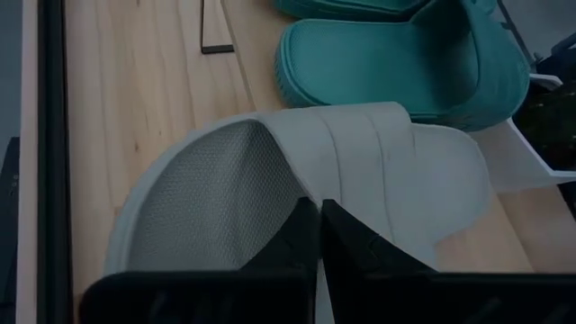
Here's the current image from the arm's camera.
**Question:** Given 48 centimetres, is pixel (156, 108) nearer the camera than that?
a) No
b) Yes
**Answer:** b

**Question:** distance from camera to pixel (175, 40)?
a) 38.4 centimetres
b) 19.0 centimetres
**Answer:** a

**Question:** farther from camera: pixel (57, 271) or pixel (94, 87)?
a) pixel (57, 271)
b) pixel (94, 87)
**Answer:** b

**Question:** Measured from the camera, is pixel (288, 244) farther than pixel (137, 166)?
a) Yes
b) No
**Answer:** b

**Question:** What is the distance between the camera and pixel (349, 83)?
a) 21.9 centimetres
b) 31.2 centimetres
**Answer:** a

